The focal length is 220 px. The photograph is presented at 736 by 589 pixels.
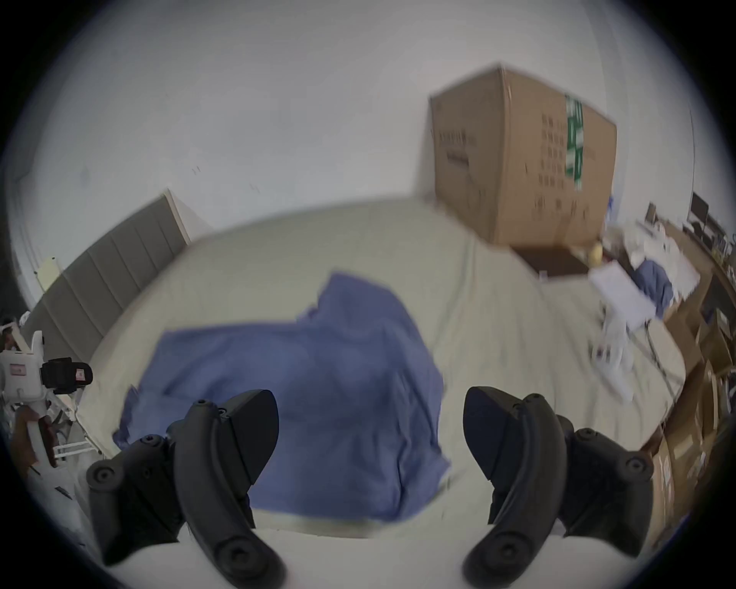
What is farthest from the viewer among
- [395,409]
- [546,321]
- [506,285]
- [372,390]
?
[506,285]

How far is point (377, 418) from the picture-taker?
0.849 ft

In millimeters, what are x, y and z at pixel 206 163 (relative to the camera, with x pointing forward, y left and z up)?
(820, 869, 710)

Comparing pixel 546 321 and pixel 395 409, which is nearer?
pixel 395 409

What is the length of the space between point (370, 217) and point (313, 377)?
25.40 inches

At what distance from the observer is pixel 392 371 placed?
30.3 cm

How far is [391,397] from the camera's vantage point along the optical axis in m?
0.277

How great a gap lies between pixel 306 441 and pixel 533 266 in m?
0.623

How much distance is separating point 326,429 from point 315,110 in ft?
3.774

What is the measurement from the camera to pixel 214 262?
27.90 inches

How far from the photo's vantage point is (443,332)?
1.161 feet

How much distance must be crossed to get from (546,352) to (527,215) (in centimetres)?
40.7

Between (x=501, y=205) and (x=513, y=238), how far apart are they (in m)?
0.118

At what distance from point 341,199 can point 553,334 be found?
104.4 cm

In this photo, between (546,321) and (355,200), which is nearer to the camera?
(546,321)

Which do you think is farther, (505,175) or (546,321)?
(505,175)

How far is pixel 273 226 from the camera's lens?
893 mm

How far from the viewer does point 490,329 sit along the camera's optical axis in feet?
1.125

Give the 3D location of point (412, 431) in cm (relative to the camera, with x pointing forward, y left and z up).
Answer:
(23.9, -5.7, -17.4)

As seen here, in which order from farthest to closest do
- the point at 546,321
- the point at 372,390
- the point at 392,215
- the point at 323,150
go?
the point at 323,150, the point at 392,215, the point at 546,321, the point at 372,390

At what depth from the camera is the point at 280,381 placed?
1.016 feet

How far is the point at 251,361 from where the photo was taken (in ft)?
1.112

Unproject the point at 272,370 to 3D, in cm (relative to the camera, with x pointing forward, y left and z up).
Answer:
(32.5, 15.8, -12.4)
